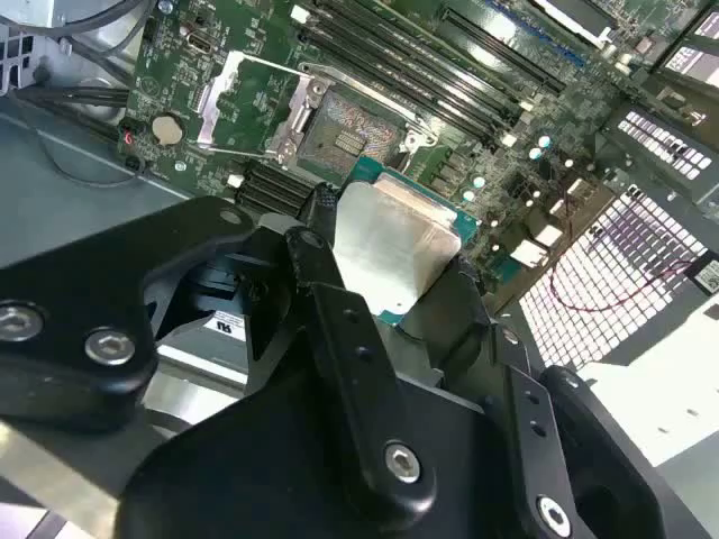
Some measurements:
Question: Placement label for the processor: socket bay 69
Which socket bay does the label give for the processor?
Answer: The label gives socket bay 69 for the processor.

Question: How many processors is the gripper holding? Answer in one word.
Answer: One

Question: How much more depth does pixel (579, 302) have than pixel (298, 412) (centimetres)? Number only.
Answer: 21.0

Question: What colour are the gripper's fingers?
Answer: Black

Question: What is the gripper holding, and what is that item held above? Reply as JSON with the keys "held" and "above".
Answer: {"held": "cpu", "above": "motherboard"}

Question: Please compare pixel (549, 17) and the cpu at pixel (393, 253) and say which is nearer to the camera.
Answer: cpu at pixel (393, 253)

